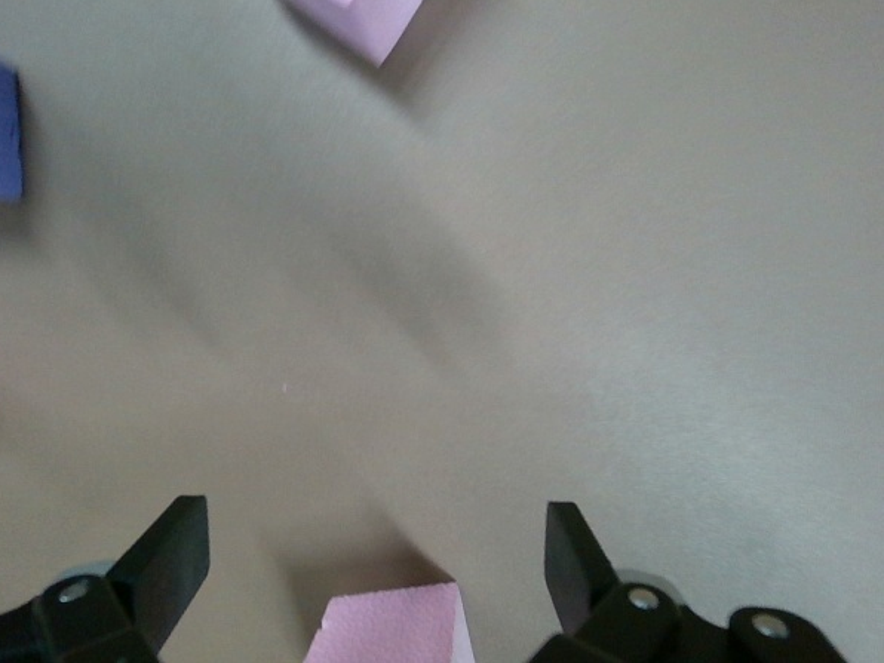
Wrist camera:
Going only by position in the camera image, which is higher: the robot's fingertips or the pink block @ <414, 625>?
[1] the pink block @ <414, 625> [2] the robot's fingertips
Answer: 2
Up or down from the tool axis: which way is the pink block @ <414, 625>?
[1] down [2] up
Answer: 1
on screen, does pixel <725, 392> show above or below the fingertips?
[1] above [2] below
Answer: 1
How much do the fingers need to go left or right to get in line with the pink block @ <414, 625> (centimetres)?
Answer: right by 1.0 centimetres
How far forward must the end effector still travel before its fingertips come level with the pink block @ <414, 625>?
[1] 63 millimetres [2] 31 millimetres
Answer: 1
